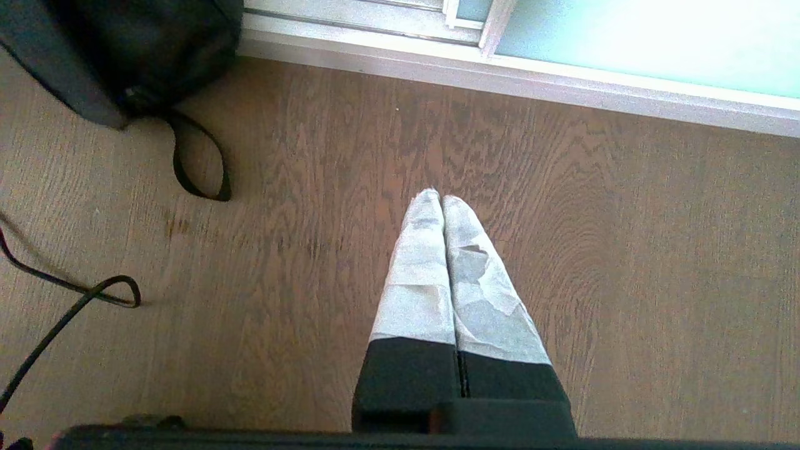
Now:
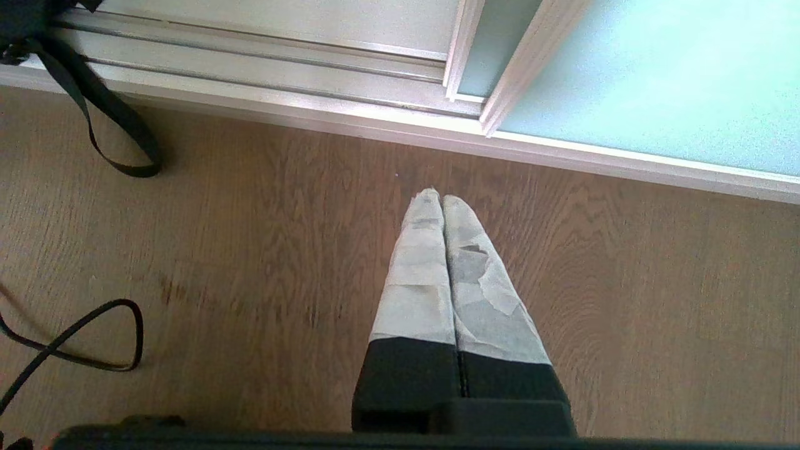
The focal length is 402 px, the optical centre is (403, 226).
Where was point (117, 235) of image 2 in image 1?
[121, 170]
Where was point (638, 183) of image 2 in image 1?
[635, 116]
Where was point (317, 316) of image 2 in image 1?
[319, 248]
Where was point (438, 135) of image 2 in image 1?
[438, 65]
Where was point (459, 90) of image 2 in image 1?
[457, 14]
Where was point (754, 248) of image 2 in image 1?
[750, 181]
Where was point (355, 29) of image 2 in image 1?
out of view
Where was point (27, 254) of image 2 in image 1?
[32, 188]
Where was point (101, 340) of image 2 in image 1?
[105, 273]
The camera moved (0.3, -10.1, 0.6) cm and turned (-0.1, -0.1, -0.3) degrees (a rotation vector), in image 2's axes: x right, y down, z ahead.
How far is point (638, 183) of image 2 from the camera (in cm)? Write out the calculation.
Same point in image 1: (635, 116)
Lens distortion: small
Without the rotation = (635, 116) rotated by (0.1, 0.1, 0.3) degrees = (637, 116)
Shift in y = 116 − 183 = -67 px
Pixels from centre = 116 − 226 = -110 px
Depth = (focal length × move down − pixels from centre × move ahead) / shift = (402 × (-10.1) − (-110) × 0.6) / (-67) = (-4060.2 − (-66)) / (-67) = -3994.2 / (-67) = 59.6 cm
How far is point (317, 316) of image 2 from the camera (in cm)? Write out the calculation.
Same point in image 1: (319, 248)
Lens distortion: small
Without the rotation = (319, 248) rotated by (0.1, 0.1, 0.3) degrees = (320, 247)
Shift in y = 247 − 316 = -69 px
Pixels from centre = 247 − 226 = 21 px
Depth = (focal length × move down − pixels from centre × move ahead) / shift = (402 × (-10.1) − 21 × 0.6) / (-69) = (-4060.2 − 12.6) / (-69) = -4072.8 / (-69) = 59.0 cm
